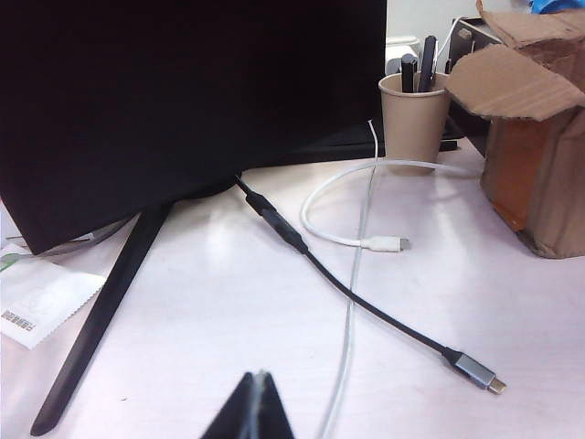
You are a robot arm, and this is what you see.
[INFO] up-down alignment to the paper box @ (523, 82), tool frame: up 1 in
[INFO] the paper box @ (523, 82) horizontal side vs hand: right
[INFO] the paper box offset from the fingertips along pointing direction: 8 in
